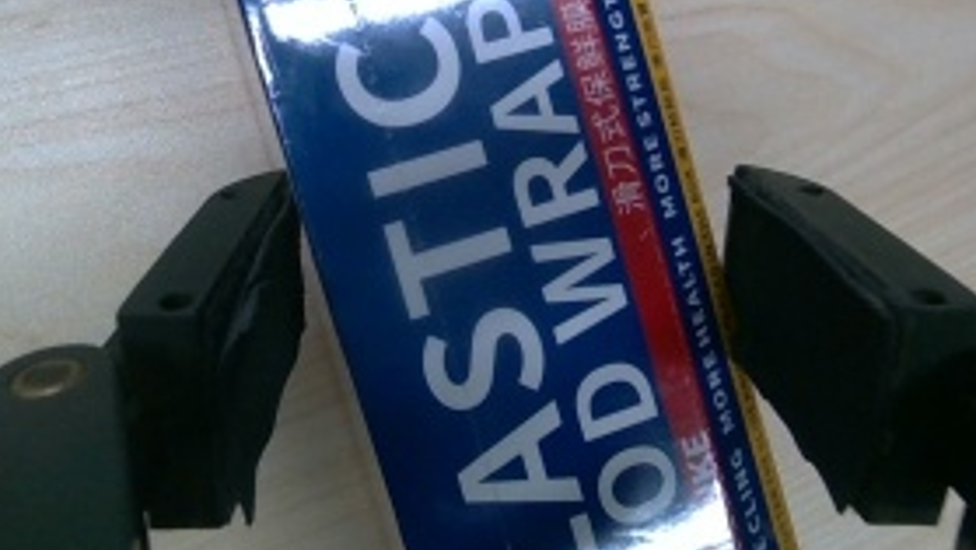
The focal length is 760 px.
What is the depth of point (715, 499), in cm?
7.8
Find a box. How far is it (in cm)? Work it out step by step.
Pixel: (481, 190)
Edge pixels: (305, 224), (679, 120)
Apparent size = √((679 - 305)² + (224 - 120)²) = 388 px
Physical size ≈ 3.9 cm
Depth = focal length · physical size / apparent size = 760 · 3.9 / 388 = 7.6 cm
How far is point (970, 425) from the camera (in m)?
0.07
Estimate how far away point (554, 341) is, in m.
0.07
